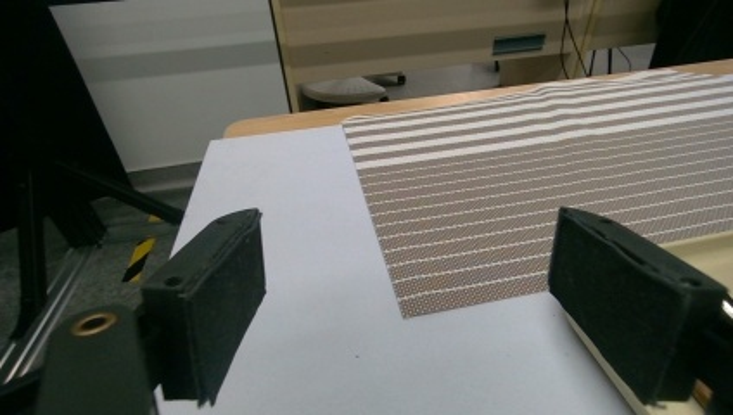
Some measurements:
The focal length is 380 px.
- farther object (the point at x=185, y=28 | the striped woven placemat at x=519, y=189): point at x=185, y=28
- farther object (the point at x=467, y=329 | the point at x=514, y=64): point at x=514, y=64
- farther object (the point at x=353, y=63 | the point at x=519, y=116): point at x=353, y=63
- the point at x=562, y=332 camera distance (mm): 184
